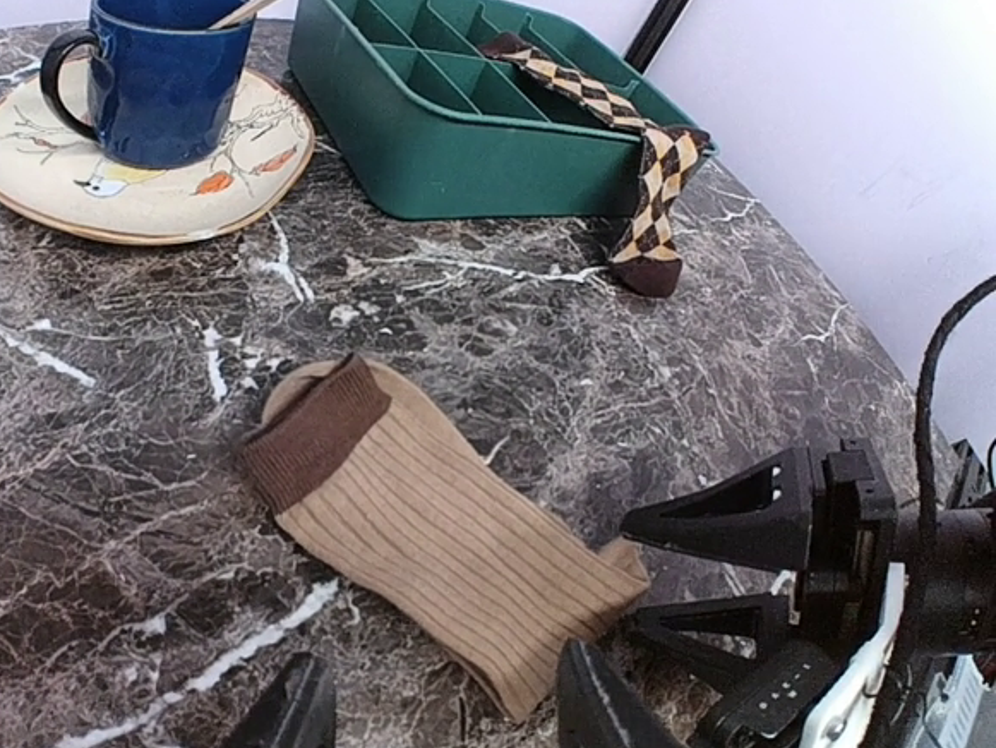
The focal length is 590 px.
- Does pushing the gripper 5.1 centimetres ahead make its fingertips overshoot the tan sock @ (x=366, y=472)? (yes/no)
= No.
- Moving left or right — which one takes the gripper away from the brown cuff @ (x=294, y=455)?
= right
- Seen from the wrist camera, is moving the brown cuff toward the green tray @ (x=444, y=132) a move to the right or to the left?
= right
